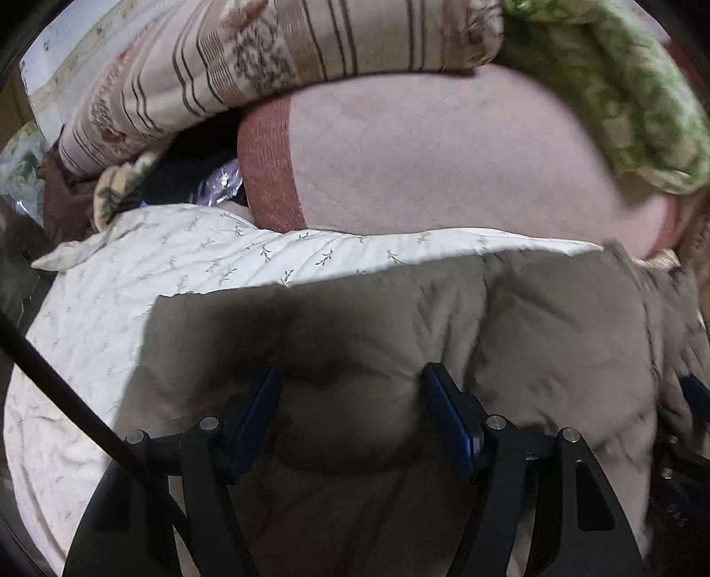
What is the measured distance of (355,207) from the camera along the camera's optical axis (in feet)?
1.058

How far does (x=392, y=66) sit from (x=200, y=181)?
13.30 inches

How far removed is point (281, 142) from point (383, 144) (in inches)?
4.80

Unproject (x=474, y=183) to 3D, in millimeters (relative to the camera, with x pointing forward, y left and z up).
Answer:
(278, -141, 134)

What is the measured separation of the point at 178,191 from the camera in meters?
0.366

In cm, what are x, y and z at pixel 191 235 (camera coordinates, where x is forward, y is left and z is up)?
(33.2, 23.0, 8.8)

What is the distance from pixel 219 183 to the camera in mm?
372

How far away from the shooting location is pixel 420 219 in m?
0.322

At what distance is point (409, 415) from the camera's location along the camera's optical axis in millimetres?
106

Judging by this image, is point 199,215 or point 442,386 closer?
point 442,386

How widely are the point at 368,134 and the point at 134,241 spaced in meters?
0.387

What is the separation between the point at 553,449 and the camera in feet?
0.186

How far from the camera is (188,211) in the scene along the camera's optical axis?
0.343 m

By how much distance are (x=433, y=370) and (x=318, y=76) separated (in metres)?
0.326

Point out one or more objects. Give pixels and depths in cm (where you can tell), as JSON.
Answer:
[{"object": "olive-khaki padded jacket", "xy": [510, 320]}, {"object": "striped pillow", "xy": [275, 67]}, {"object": "pink blanket", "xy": [444, 169], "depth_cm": 27.4}, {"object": "white leaf-print sheet", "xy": [133, 275], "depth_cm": 30.0}]

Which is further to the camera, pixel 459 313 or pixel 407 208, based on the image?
pixel 407 208

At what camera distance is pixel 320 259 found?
0.309 meters
